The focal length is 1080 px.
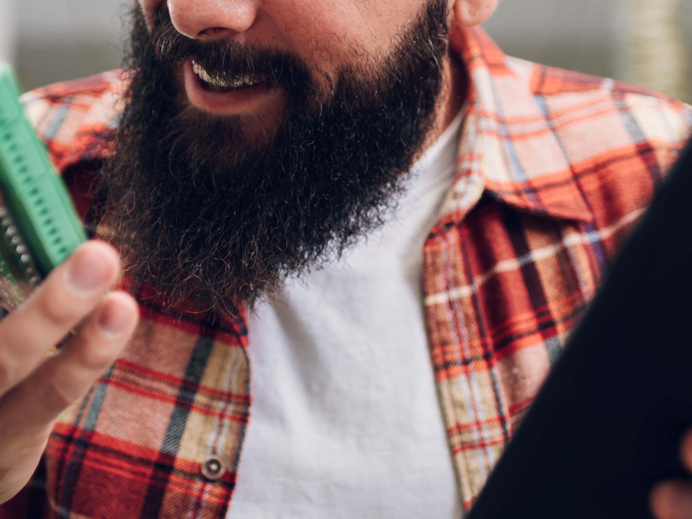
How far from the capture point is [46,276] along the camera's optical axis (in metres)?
0.54

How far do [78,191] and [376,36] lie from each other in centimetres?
35

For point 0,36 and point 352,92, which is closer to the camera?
point 352,92

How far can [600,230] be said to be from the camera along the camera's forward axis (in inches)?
44.5

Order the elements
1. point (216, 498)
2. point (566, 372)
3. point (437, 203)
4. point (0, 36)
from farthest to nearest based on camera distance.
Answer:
point (0, 36), point (437, 203), point (216, 498), point (566, 372)

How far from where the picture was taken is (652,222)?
1.46 ft

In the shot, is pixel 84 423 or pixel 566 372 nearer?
pixel 566 372

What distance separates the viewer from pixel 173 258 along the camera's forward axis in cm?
100

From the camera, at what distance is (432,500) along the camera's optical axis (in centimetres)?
102

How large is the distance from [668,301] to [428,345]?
61cm

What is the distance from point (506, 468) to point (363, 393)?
21.0 inches

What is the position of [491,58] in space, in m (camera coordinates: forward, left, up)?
(1.28, -0.17, 0.24)

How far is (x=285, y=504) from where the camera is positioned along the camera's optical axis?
1008mm

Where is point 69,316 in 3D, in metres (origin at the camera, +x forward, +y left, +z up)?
(0.53, 0.14, -0.03)

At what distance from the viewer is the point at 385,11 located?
1.04 metres

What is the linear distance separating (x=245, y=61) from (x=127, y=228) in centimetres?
20

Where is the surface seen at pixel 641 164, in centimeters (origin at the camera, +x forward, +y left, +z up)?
(117, -31, 10)

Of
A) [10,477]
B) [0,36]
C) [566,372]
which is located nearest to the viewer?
[566,372]

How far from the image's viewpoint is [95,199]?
1084 mm

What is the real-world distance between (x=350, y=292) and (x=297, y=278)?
0.06 meters

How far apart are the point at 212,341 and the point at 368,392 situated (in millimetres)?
157

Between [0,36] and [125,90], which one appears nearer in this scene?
[125,90]

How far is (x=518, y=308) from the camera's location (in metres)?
1.09
